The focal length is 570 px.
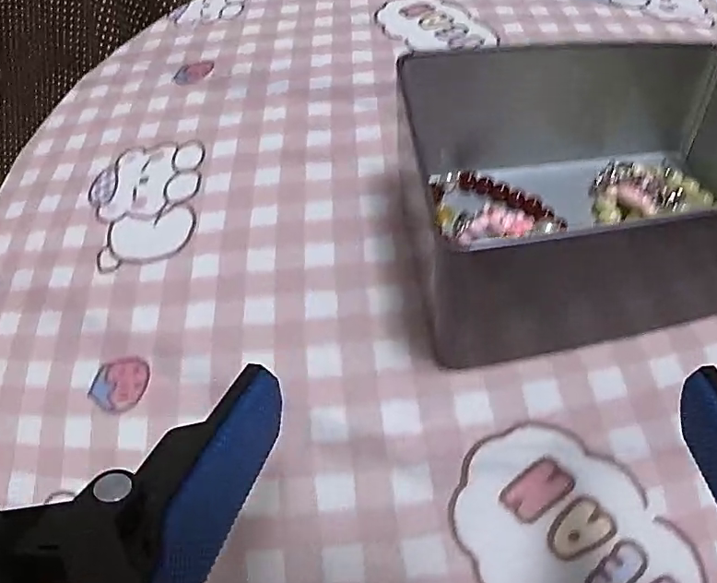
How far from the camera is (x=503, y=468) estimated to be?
17.3 centimetres

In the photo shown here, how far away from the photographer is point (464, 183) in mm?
239

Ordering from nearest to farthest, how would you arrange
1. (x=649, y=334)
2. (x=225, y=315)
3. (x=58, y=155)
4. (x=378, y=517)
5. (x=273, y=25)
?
(x=378, y=517), (x=649, y=334), (x=225, y=315), (x=58, y=155), (x=273, y=25)

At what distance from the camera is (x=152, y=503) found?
78mm

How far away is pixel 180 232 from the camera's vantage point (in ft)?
0.80

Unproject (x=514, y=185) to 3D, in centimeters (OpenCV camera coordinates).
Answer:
(6.8, -4.6, 24.0)

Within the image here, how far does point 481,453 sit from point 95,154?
0.24 metres

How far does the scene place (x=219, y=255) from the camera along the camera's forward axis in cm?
23.4

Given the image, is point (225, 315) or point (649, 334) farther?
point (225, 315)

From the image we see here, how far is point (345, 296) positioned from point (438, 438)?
0.07 metres

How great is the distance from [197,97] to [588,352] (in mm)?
245

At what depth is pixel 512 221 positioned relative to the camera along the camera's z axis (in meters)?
0.22

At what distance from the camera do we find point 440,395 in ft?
0.62

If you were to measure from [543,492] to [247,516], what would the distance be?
9.4 cm

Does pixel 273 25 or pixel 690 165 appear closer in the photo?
pixel 690 165

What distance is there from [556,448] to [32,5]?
83.4 cm

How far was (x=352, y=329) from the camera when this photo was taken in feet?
0.68

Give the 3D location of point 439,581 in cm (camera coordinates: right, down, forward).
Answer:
(2.0, 8.8, 15.5)

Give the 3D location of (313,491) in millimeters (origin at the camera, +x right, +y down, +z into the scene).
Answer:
(-16, 64, 175)

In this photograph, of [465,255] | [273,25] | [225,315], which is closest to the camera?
[465,255]

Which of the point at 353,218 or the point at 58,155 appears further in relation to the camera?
the point at 58,155

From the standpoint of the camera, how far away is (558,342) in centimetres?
18.7

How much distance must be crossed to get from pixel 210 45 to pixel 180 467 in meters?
0.32
